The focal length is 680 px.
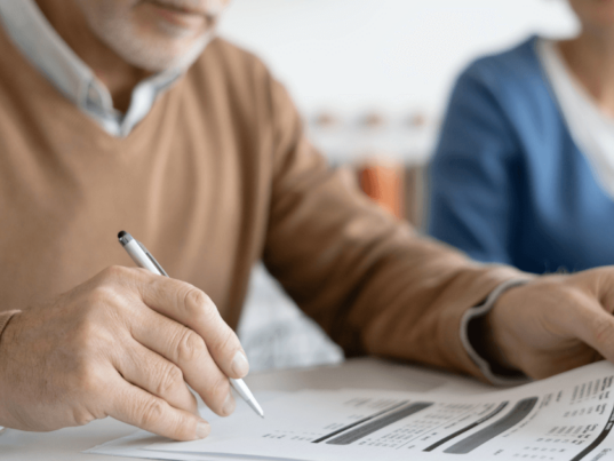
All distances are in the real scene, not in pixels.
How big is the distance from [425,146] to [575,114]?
180 cm

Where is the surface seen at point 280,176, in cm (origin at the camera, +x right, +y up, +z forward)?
(-4, 8, 103)

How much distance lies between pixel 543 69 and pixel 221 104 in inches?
26.4

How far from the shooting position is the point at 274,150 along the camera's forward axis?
3.37 ft

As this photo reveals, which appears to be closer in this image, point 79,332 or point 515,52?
point 79,332

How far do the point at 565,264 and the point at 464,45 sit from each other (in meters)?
2.08

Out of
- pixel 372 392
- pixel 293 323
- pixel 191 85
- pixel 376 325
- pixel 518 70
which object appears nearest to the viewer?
pixel 372 392

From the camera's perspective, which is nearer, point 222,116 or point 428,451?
point 428,451

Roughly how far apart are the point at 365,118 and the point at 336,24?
42 cm

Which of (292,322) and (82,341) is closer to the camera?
(82,341)

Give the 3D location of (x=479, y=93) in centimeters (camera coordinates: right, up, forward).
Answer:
(33, 26, 129)

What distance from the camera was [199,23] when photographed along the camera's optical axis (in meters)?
0.81

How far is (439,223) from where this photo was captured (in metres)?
1.27

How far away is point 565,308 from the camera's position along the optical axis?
0.57 meters

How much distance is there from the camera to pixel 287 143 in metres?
1.04

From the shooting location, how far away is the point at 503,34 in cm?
315

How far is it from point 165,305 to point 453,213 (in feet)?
2.80

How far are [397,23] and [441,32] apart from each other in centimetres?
22

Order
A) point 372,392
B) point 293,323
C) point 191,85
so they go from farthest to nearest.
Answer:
point 293,323 → point 191,85 → point 372,392

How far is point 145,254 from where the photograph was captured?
543 mm

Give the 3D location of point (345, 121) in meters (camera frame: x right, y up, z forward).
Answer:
(0.17, 0.47, 2.93)

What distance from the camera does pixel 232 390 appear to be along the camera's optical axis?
2.23 feet

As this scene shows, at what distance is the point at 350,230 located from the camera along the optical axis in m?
0.95
